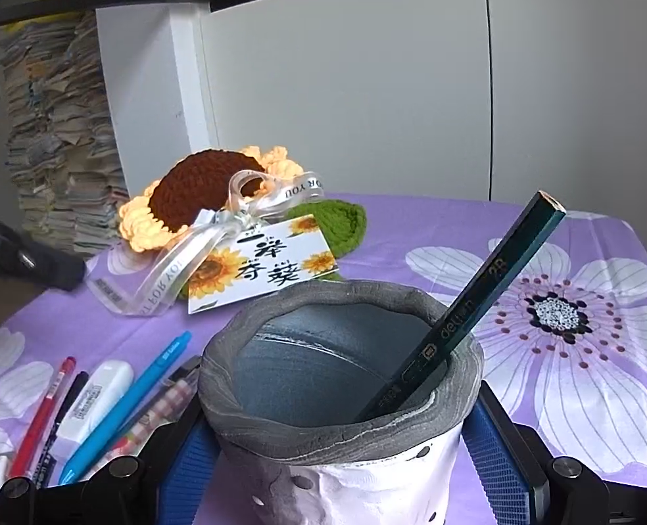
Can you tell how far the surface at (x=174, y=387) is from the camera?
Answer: 8 inches
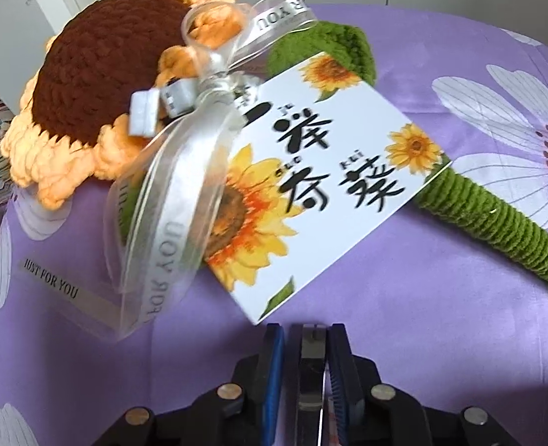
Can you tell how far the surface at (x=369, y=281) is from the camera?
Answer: 5 inches
